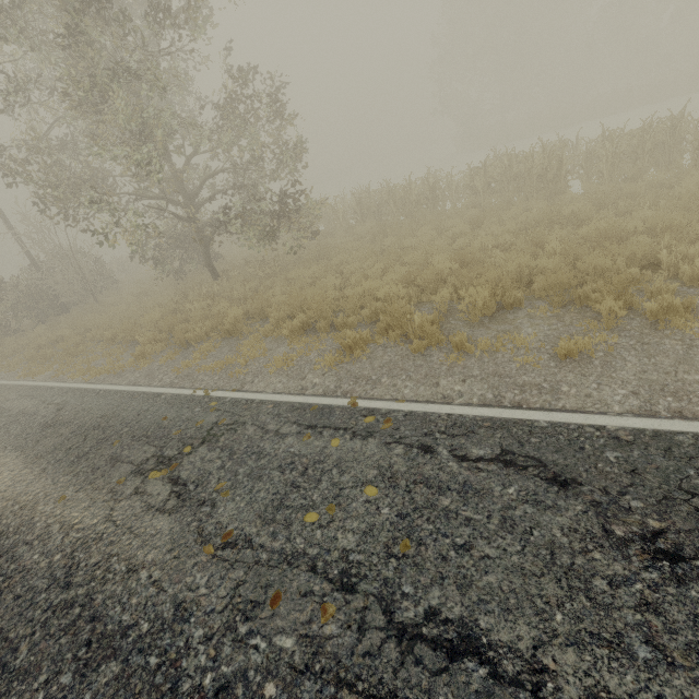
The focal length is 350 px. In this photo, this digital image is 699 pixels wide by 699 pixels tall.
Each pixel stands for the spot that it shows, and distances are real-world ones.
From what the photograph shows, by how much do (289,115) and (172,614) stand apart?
527 inches

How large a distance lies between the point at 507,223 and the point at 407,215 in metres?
6.13

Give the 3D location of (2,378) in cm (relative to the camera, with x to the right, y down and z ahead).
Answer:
(-1270, 106, 1280)

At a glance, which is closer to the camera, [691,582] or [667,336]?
[691,582]

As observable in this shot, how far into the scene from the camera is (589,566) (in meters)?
2.54

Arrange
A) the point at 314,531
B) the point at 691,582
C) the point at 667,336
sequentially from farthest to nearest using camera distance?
the point at 667,336 → the point at 314,531 → the point at 691,582

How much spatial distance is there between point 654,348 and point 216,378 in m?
7.52

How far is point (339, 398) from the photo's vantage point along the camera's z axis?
5.42m

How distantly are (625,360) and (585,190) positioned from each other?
9.00m

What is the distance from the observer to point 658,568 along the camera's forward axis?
7.95ft

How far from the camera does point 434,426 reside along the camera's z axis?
14.0 ft

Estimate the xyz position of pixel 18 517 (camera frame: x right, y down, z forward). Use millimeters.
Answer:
(-4746, 2400, 5004)

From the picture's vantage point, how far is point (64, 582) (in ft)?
12.3

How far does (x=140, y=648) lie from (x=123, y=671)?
158 millimetres

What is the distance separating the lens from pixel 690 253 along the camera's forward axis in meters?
6.03

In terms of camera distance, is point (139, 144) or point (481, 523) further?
point (139, 144)

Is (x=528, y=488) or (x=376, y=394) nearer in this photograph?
(x=528, y=488)

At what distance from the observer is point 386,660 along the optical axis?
240 cm

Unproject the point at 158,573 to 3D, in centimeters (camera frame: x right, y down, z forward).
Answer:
(-192, 226, 352)

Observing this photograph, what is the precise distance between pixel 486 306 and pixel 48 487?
7.78m

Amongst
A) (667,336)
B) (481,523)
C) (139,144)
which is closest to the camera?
(481,523)

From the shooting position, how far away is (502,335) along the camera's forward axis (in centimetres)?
581

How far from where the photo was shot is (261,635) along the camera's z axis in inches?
109
